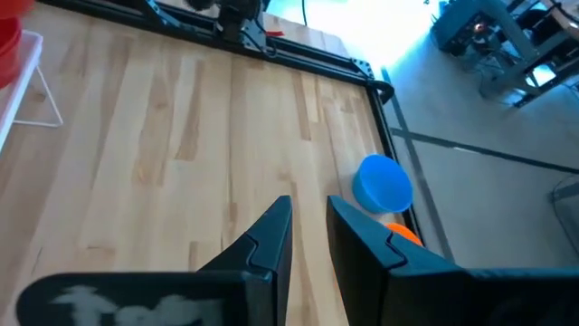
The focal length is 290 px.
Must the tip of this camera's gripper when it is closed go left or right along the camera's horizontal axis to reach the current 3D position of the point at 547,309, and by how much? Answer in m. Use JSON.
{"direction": "right", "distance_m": 0.022}

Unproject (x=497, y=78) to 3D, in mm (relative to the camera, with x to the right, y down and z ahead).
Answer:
(2251, -899, 3148)

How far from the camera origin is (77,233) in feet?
1.194

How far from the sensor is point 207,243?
0.419 metres

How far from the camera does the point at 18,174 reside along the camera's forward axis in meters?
0.371

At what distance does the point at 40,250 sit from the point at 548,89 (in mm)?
4213

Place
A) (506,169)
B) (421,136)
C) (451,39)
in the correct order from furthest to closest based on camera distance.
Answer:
1. (451,39)
2. (506,169)
3. (421,136)

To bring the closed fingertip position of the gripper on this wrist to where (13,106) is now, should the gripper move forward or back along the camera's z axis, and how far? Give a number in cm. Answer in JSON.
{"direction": "forward", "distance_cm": 15.6}

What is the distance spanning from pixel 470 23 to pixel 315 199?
11.592ft

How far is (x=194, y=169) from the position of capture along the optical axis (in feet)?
1.537

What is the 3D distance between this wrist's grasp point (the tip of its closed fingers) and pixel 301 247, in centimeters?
38.3

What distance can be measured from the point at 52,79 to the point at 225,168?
0.299 m

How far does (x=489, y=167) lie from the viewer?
2.490 m

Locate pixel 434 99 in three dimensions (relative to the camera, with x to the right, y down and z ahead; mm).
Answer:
(1358, -581, 2724)

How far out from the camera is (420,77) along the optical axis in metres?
2.833

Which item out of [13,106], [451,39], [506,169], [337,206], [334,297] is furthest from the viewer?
[451,39]

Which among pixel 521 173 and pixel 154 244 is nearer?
pixel 154 244

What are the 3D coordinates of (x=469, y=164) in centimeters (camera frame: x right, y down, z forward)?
(147.9, 2.1, 239.7)

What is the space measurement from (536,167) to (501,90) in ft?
2.953

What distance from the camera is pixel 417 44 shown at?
3181 millimetres

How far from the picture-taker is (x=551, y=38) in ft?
8.681

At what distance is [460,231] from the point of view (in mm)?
1956

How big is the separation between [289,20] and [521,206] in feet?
8.504

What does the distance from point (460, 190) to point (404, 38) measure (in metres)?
1.816

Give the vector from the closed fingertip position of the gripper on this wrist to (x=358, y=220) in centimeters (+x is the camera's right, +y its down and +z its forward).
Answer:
(1.0, -0.1, -2.3)

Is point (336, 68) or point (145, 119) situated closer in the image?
point (145, 119)

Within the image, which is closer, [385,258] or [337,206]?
[385,258]
